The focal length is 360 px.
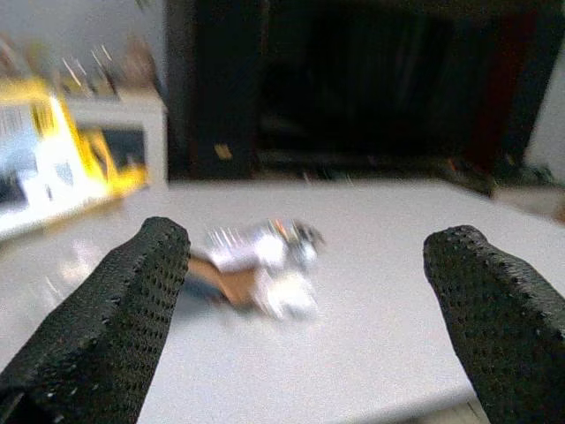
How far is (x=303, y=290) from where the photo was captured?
1.494 ft

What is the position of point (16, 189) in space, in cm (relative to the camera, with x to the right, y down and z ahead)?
(-17.3, -1.2, 23.1)

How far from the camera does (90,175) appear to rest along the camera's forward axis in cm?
25.4

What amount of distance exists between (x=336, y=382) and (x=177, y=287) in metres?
0.276

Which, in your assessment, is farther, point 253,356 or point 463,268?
point 253,356

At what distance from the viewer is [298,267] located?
1.699 ft

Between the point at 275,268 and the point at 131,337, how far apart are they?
1.370 ft

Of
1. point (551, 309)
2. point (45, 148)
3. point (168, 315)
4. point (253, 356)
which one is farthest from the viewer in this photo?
point (253, 356)

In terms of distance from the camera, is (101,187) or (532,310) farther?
(101,187)

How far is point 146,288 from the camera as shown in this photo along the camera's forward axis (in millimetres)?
73

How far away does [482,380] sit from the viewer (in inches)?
2.96

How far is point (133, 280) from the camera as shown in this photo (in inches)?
2.67

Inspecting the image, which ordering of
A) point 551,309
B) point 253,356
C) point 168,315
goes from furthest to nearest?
point 253,356, point 168,315, point 551,309

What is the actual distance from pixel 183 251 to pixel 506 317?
2.95 inches

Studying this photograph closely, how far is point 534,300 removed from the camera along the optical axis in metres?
0.064

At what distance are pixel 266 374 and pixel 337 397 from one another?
6.5cm

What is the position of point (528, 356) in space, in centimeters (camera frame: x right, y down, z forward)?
(4.4, 2.6, 6.3)

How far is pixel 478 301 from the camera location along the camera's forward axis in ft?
0.256

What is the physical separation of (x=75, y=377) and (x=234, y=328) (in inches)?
13.32

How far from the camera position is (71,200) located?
0.242 meters

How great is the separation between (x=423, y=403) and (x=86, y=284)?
1.085 feet

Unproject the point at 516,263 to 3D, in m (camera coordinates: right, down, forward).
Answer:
(0.049, 0.012, 0.075)

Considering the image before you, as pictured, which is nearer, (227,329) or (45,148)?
(45,148)
